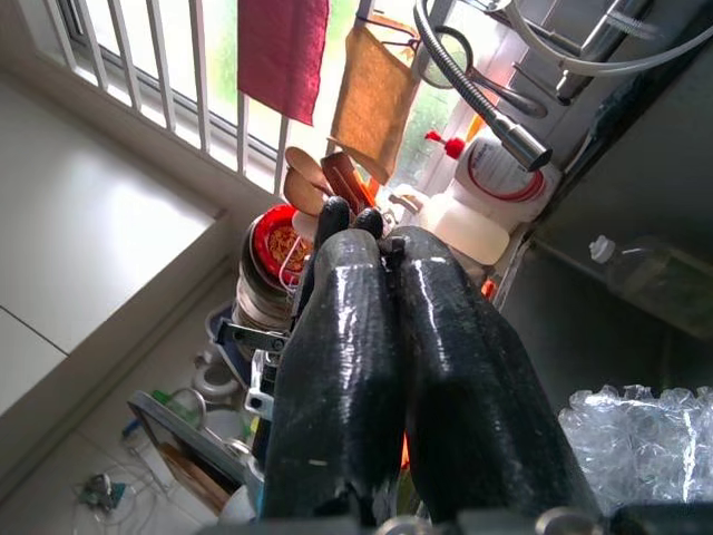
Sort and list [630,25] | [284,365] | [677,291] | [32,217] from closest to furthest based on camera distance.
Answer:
[284,365], [630,25], [677,291], [32,217]

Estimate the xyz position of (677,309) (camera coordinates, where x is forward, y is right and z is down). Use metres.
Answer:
(0.479, 0.362, 0.055)

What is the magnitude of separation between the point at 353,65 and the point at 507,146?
1.278 ft

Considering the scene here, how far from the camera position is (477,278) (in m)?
0.702

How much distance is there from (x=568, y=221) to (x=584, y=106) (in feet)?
0.450

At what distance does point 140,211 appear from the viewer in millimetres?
1041

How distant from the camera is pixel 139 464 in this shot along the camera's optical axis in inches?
39.64

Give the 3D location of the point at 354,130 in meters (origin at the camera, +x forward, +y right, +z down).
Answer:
(0.725, 0.004, -0.213)

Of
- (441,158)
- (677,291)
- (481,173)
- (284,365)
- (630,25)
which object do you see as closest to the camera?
(284,365)

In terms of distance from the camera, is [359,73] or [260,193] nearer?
[359,73]

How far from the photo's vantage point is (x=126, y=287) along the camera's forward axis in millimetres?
937

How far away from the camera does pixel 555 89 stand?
0.520 m

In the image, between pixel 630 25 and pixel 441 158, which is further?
pixel 441 158

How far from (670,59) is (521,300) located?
28.6 cm

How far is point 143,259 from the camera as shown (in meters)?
0.977

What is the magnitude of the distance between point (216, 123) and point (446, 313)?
104.7 cm

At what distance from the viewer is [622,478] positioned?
0.403 ft

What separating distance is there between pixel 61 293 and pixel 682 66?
1.060 m

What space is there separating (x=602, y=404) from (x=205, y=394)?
3.527 ft

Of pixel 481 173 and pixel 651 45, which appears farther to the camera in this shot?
pixel 481 173

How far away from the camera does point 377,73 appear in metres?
0.638

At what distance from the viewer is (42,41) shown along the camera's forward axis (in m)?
1.054

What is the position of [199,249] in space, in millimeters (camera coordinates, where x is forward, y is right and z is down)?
(1074, -374, -27)
